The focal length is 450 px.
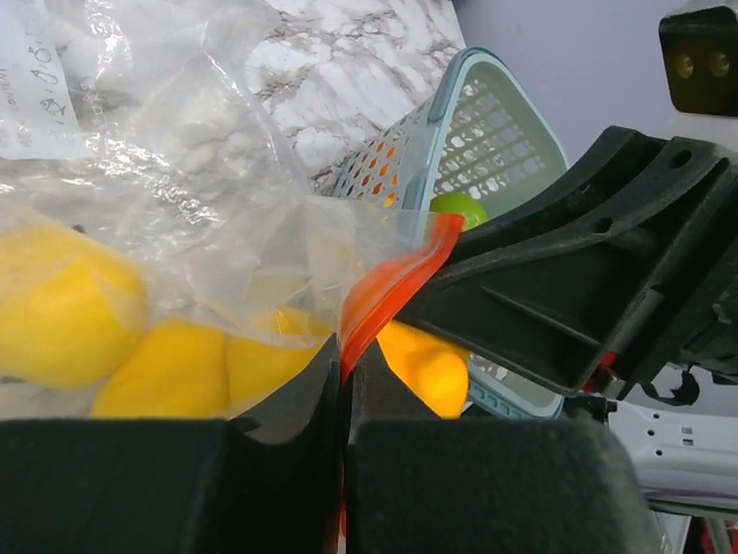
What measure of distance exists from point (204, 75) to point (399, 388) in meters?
0.387

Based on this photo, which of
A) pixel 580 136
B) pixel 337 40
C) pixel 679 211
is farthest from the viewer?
pixel 580 136

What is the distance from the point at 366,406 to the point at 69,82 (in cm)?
35.2

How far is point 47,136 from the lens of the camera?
0.974 ft

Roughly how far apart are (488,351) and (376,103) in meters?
0.444

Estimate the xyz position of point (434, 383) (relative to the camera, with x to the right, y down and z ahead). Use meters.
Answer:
(0.022, 0.037, 0.165)

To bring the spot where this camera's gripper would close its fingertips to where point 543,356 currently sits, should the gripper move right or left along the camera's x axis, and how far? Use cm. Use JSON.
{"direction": "right", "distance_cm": 7.4}

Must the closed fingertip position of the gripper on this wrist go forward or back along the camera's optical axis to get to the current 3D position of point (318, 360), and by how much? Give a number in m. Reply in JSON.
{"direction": "back", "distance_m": 0.037}

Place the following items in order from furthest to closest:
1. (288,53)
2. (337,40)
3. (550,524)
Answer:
(337,40)
(288,53)
(550,524)

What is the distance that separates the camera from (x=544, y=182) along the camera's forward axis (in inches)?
18.46

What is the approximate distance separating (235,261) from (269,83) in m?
0.212

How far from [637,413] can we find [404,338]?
0.382 m

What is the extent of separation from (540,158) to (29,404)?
1.518 feet

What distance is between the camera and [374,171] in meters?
0.389

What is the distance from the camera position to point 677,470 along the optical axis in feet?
1.369

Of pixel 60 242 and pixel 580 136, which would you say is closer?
pixel 60 242

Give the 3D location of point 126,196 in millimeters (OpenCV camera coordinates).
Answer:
(-178, -62, 324)

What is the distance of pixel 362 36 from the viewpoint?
1.805 feet

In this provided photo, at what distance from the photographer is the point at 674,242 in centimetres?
14.7

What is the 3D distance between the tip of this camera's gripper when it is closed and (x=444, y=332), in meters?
0.039

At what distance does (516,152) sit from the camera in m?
0.462

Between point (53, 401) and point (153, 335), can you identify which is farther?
point (53, 401)

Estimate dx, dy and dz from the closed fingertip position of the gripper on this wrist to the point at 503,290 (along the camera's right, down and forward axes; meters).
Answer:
(0.055, -0.016, 0.016)

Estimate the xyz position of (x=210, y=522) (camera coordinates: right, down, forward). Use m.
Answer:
(-0.011, 0.016, 0.030)

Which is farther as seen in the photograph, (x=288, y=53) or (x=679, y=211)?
(x=288, y=53)

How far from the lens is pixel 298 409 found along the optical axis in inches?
3.23

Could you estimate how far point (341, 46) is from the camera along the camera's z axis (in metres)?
0.519
